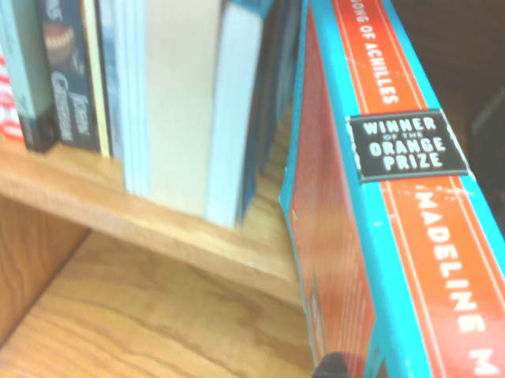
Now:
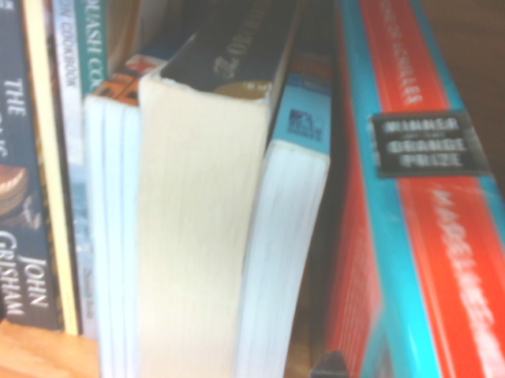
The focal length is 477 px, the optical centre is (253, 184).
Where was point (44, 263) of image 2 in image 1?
[86, 101]
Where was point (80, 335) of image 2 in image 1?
[111, 156]
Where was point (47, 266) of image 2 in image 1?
[88, 103]
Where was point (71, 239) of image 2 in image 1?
[104, 83]
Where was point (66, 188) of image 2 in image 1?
[100, 44]
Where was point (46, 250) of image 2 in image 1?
[88, 90]
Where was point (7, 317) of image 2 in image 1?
[61, 141]
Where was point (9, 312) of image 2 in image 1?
[63, 138]
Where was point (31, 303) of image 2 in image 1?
[78, 132]
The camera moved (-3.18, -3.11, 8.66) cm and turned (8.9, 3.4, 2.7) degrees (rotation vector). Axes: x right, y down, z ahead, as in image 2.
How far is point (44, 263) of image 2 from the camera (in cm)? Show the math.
In image 1: (86, 101)
Lens distortion: small
Corrected for the turn = (86, 101) rotated by (-8.9, -3.4, -2.7) degrees = (54, 184)
Parallax in y = 184 - 263 = -79 px
Pixels from centre = 184 - 184 = 0 px
Depth = (focal length * move down - pixels from centre * move ahead) / parallax = (477 * (-3.11) - 0 * 8.66) / (-79) = (-1483.47 - 0) / (-79) = -1483.47 / (-79) = 18.8 cm
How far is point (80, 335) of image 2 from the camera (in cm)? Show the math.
In image 1: (111, 156)
Lens distortion: small
Corrected for the turn = (111, 156) rotated by (-8.9, -3.4, -2.7) degrees = (79, 238)
Parallax in y = 238 - 335 = -97 px
Pixels from centre = 238 - 184 = 54 px
Depth = (focal length * move down - pixels from centre * move ahead) / parallax = (477 * (-3.11) - 54 * 8.66) / (-97) = (-1483.47 - 467.64) / (-97) = -1951.11 / (-97) = 20.1 cm
